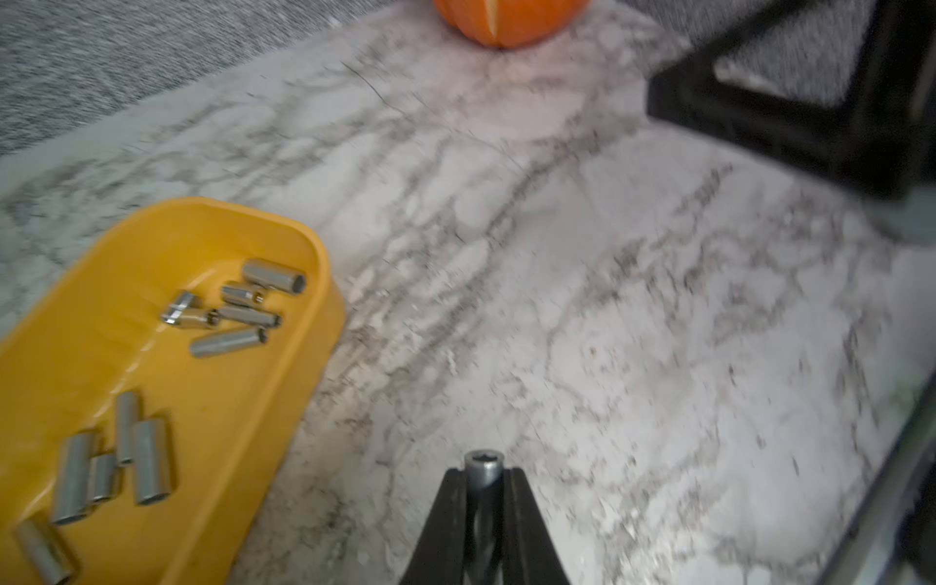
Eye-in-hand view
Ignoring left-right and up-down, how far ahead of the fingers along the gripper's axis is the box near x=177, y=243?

171 mm

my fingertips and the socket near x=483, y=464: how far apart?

16 mm

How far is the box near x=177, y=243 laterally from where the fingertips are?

Left 223 mm

